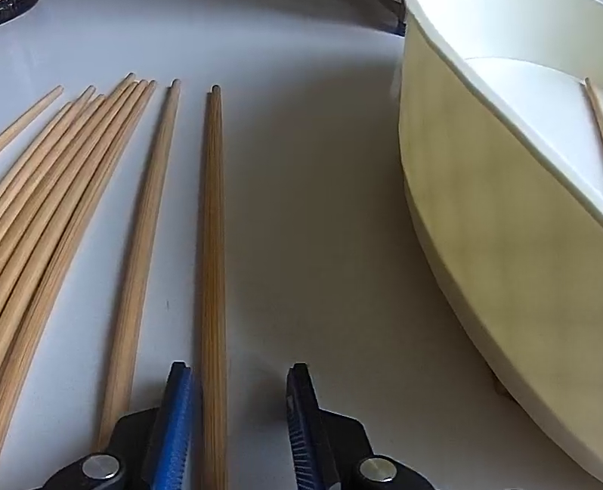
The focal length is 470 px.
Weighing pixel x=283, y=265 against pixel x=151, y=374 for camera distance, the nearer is pixel x=151, y=374.
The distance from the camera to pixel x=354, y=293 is 155 mm.
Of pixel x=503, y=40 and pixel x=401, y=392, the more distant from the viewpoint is pixel x=503, y=40.
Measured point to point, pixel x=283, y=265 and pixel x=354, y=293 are 26 mm apart.
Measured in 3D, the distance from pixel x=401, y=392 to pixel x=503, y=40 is 216 mm.
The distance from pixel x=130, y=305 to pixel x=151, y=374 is 24 mm.
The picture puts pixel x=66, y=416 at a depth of 113 mm.
